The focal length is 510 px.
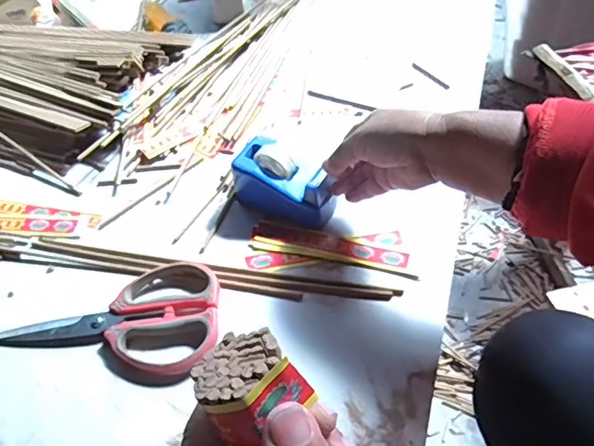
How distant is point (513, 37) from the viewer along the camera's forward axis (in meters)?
1.172

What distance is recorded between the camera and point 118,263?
0.489 m

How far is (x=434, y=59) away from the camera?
2.111 feet

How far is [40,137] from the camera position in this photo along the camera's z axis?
58.1cm

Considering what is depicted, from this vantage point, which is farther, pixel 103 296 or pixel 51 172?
pixel 51 172

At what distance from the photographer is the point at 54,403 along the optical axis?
40.9cm

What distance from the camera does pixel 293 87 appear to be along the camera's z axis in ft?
2.079

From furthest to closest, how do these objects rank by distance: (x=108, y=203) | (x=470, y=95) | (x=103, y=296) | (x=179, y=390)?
(x=470, y=95)
(x=108, y=203)
(x=103, y=296)
(x=179, y=390)

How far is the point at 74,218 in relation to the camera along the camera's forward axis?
530mm

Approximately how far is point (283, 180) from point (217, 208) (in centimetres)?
8.0

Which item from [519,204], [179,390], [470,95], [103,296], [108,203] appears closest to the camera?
[519,204]

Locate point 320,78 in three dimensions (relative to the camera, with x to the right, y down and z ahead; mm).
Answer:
(29, -180, 639)

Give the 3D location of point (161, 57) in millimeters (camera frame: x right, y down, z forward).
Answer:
(-179, -218, 678)

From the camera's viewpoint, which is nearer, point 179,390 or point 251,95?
point 179,390

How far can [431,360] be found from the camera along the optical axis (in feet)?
1.328

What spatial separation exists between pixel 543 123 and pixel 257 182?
0.833ft

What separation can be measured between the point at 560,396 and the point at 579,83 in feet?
1.806

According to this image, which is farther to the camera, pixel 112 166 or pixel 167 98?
pixel 167 98

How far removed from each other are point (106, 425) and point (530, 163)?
1.171 ft

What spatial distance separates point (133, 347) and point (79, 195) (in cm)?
20.3

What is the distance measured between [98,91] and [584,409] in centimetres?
57.7

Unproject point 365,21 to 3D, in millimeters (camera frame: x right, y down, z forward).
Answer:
(94, -274, 701)

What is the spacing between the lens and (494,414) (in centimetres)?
46.7
